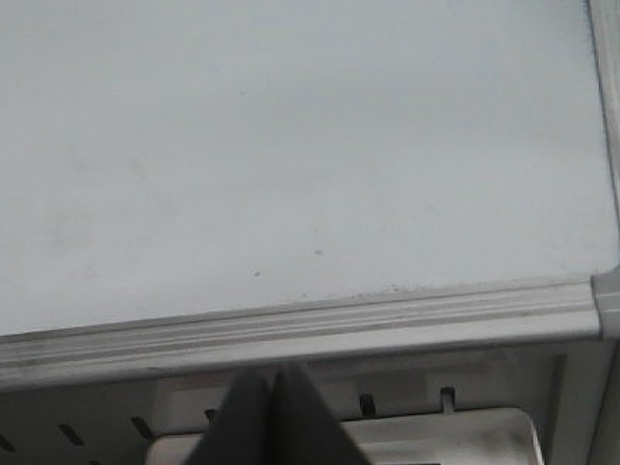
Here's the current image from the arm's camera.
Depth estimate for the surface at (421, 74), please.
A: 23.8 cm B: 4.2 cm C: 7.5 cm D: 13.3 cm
A
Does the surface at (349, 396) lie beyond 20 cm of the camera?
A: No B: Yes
B
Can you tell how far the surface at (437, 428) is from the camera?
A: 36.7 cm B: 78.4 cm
A
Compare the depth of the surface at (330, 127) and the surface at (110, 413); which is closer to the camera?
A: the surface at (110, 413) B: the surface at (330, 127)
B
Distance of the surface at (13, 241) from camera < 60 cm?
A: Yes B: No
A
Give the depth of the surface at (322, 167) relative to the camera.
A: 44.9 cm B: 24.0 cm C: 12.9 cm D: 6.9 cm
B
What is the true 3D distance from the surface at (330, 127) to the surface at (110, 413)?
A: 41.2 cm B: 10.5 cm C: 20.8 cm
C
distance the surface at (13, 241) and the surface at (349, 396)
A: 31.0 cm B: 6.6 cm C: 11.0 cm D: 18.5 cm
D
